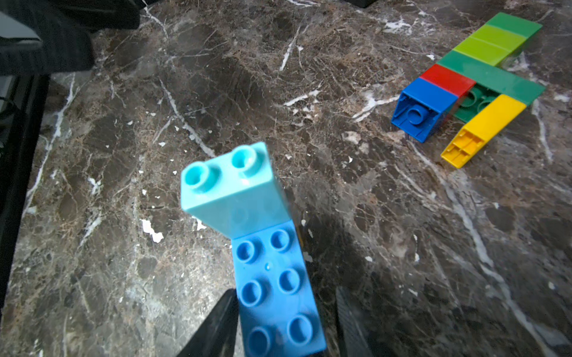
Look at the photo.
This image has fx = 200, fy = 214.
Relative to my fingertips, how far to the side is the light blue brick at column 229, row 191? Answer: Left by 1.8 centimeters.
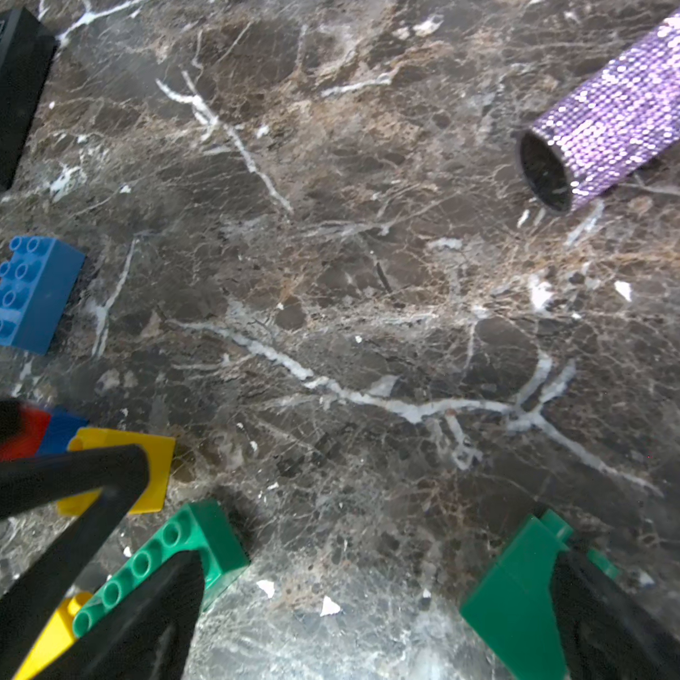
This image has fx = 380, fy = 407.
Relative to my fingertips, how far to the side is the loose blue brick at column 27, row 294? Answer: Left by 20.1 centimeters.
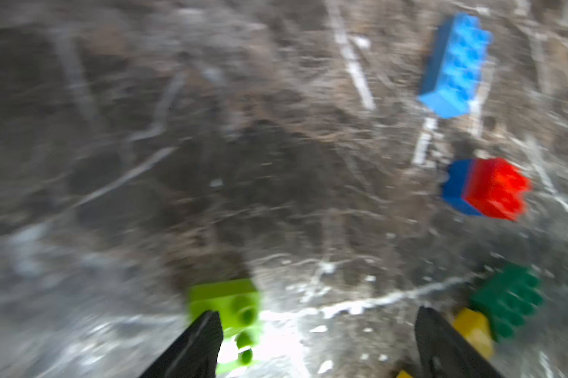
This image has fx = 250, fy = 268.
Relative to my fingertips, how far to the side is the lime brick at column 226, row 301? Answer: Left by 4.0 centimeters.
